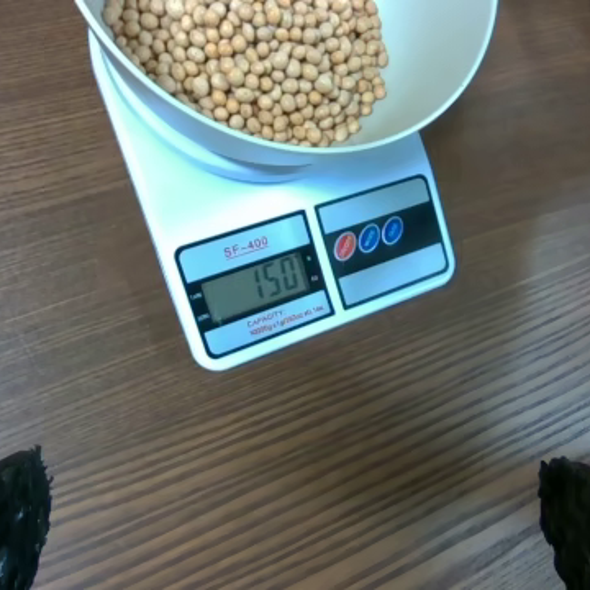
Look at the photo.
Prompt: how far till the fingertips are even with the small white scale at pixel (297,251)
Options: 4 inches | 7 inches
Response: 7 inches

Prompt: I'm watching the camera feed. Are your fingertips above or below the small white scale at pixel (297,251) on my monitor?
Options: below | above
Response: below

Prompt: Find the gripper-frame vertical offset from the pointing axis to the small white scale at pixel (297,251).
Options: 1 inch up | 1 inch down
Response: 1 inch down

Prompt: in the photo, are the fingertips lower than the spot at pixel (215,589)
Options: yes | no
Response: no

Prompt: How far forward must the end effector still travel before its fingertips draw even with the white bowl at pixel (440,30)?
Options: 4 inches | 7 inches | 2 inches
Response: 7 inches

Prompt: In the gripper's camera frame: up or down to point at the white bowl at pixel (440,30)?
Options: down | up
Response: up

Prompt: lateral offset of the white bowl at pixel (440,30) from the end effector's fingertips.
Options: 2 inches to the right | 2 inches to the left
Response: 2 inches to the right

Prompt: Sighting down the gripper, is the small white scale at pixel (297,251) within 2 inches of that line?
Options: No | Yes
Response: Yes

